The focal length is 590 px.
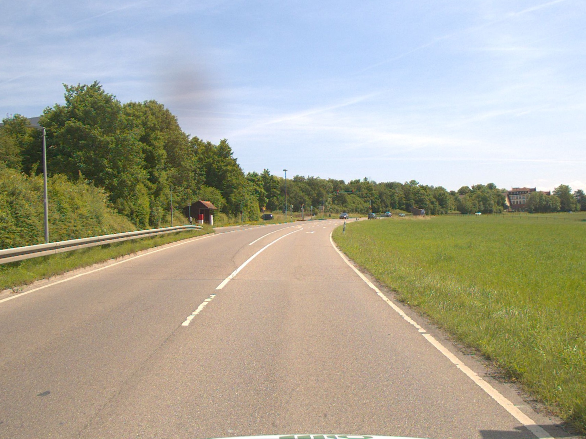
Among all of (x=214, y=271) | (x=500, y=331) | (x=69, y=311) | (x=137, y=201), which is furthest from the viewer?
(x=137, y=201)

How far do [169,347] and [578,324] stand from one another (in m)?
4.83

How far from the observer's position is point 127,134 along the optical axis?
1596 inches

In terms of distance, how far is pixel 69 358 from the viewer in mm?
6312

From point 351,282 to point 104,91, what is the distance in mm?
40679

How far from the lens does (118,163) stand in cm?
4026

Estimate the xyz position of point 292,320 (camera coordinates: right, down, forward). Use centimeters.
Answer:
(-1, 141, 863)

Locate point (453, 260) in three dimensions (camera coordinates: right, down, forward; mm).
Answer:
(5024, 1225, 18515)

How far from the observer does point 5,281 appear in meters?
12.1

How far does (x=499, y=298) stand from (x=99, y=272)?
1085 centimetres

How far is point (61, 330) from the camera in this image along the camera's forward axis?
7802 millimetres

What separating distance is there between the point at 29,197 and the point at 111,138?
1566 cm

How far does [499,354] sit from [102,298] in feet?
23.9

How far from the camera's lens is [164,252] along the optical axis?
24483 millimetres

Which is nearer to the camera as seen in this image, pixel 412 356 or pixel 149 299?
pixel 412 356

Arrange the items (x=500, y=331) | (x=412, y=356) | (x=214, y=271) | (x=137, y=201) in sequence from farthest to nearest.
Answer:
(x=137, y=201), (x=214, y=271), (x=500, y=331), (x=412, y=356)

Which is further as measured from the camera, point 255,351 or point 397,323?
point 397,323

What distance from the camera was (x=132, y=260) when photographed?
66.0 ft

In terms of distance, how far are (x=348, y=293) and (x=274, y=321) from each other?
3587mm

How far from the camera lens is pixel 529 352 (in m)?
5.82

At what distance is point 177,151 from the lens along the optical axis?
220 ft

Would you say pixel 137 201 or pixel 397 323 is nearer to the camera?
pixel 397 323

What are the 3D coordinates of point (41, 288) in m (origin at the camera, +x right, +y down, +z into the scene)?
(-5.35, 1.40, 12.61)
